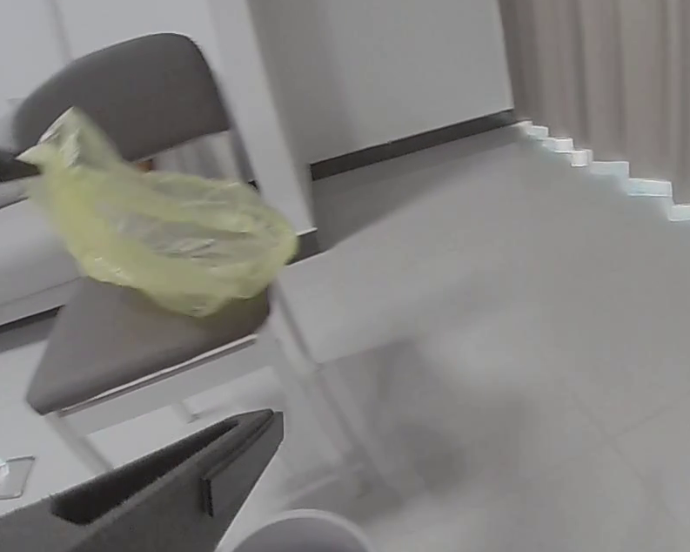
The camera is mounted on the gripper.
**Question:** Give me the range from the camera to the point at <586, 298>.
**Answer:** Approx. 101.9 cm

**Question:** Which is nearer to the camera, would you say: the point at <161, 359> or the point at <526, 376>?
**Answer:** The point at <161, 359>

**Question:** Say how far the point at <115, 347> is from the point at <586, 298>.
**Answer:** Approx. 98.9 cm

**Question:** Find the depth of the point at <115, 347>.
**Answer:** Approx. 61.7 cm

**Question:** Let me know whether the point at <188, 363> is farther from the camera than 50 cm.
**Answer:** Yes

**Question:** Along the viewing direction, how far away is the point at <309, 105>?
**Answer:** Approx. 205.7 cm

